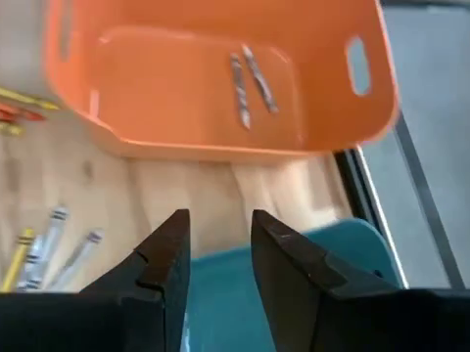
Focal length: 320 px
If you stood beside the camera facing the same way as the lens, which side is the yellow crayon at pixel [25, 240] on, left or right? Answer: left
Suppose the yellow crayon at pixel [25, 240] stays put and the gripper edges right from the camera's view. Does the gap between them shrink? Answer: no
